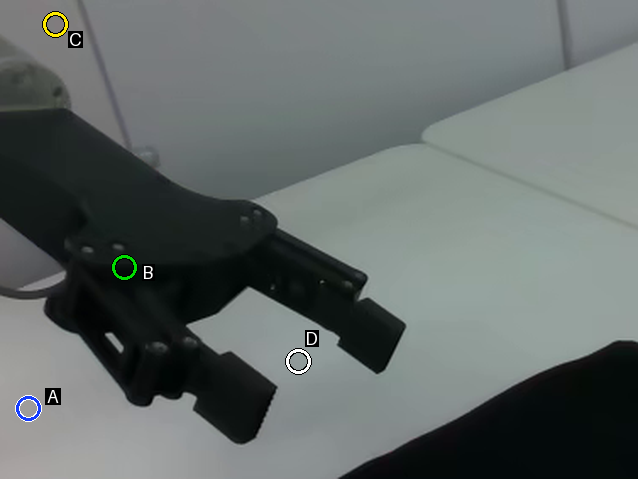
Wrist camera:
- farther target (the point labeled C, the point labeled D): The point labeled C
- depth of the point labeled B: 0.330 meters
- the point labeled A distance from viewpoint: 0.579 meters
